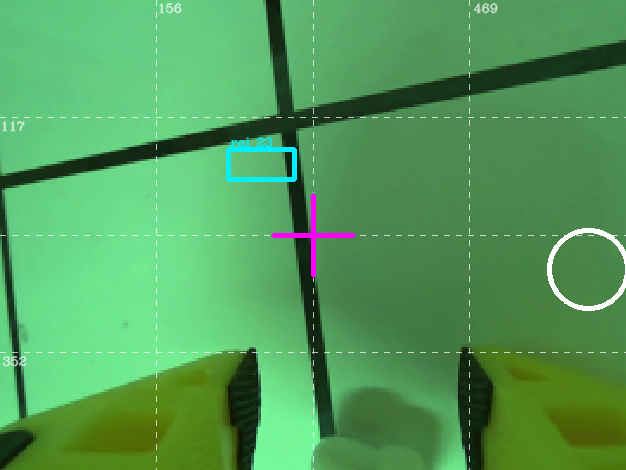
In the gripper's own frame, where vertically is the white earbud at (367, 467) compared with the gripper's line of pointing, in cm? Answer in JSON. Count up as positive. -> {"up_cm": -2.2}
